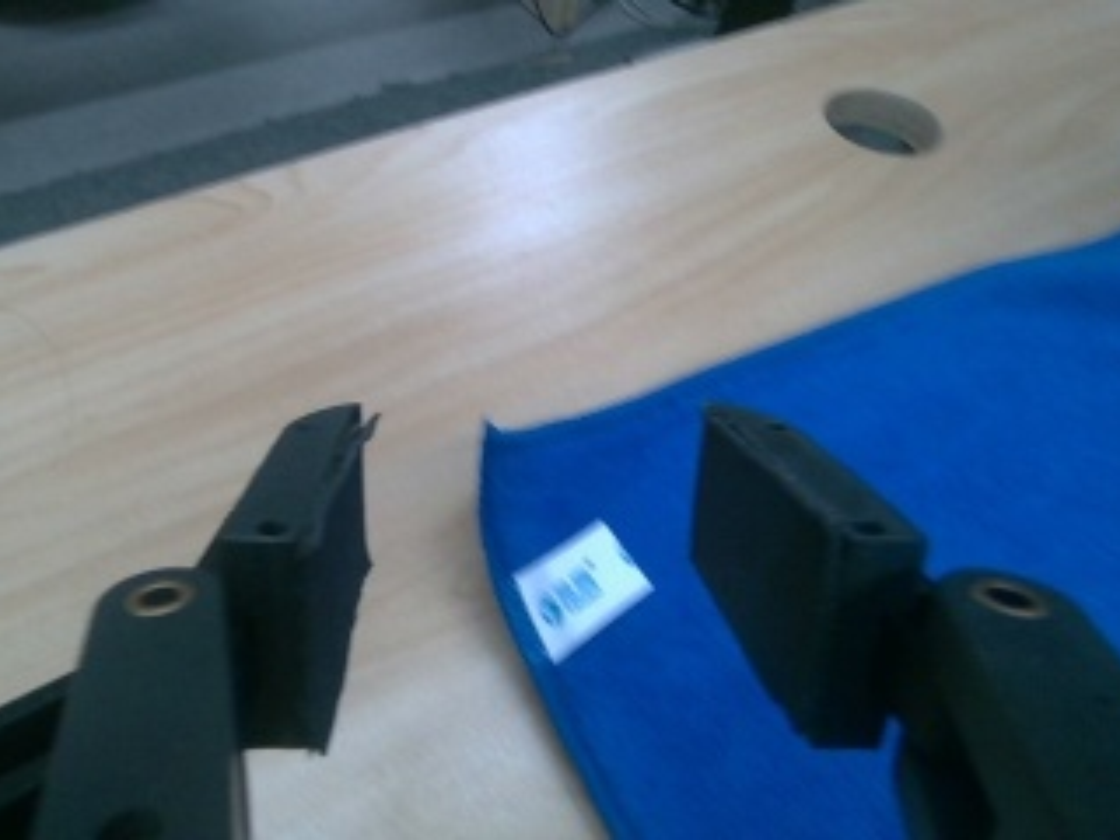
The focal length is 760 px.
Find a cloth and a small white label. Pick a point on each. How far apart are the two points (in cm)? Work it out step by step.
Cloth: pixel (936, 456), depth: about 21.9 cm
Small white label: pixel (579, 586), depth: about 18.8 cm
Gap across the image: about 11.3 cm
Depth gap = 21.9 - 18.8 = 3.1 cm
Distance = sqrt(gap across the image^2 + depth gap^2) = sqrt(11.3^2 + 3.1^2) = 11.7 cm
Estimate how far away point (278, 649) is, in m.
0.074
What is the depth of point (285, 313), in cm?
24.9
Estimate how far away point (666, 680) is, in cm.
17.8
